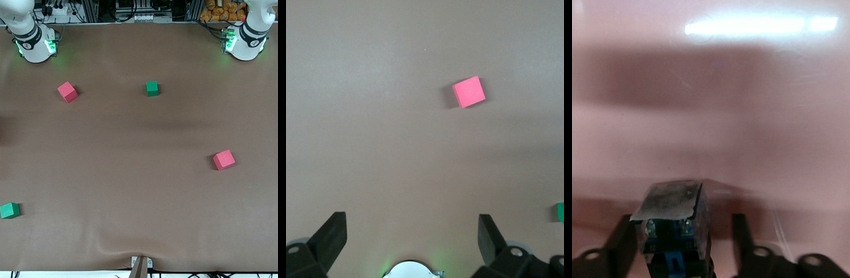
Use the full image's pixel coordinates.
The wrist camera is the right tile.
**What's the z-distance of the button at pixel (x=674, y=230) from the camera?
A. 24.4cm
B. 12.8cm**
B.

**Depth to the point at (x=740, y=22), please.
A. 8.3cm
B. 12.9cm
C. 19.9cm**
B.

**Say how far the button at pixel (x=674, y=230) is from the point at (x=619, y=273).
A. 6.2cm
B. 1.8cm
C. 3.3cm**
C.

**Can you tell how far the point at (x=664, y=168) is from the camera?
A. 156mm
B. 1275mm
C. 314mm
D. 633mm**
A.

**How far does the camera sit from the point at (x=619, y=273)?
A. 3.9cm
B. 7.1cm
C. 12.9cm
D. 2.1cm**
C.

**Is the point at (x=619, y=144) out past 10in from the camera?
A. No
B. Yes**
A.

